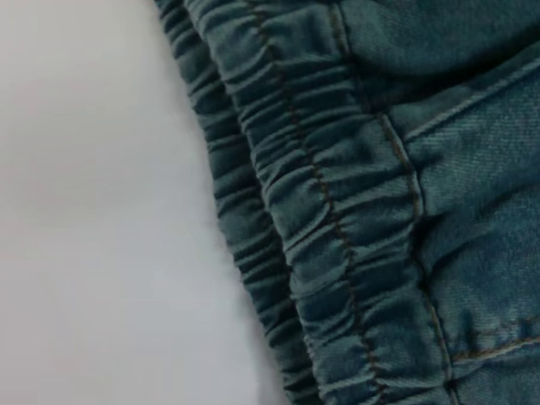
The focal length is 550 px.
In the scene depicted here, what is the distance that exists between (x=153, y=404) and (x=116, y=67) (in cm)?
9.6

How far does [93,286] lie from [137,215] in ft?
0.078

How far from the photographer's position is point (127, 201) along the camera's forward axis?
0.521ft

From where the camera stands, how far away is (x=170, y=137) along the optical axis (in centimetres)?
15.6

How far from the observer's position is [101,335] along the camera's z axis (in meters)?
0.157

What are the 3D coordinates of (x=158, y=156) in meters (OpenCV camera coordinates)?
(-0.031, -0.013, 0.157)

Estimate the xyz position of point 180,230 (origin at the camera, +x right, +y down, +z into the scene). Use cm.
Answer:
(-2.5, 0.8, 15.7)

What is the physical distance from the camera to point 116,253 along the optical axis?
0.158m

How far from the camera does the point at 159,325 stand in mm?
157

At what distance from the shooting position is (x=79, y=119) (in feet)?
0.524

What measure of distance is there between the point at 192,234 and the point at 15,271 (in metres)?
0.051

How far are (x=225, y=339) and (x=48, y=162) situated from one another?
0.071 m

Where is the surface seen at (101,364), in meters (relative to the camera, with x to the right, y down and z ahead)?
(-0.048, 0.046, 0.157)

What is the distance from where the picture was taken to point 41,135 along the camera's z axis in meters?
0.159

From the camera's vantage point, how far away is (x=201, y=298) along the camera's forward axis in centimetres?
15.7

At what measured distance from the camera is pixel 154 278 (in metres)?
0.157
